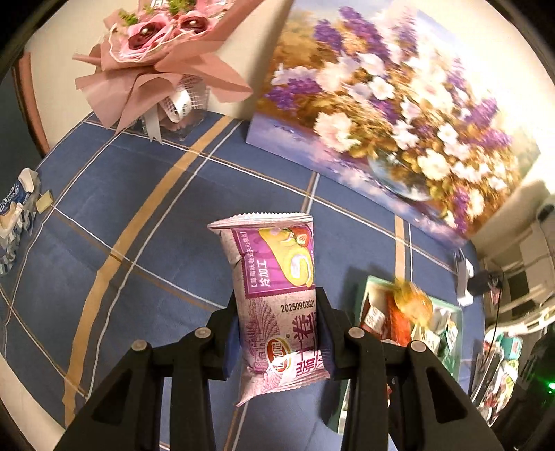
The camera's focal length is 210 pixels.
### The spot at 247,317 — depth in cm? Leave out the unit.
9.1

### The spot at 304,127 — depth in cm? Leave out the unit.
34.6

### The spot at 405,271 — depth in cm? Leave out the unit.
35.1

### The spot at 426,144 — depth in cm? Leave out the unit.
28.9

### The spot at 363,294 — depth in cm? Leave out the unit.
27.6

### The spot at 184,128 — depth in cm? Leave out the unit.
36.2

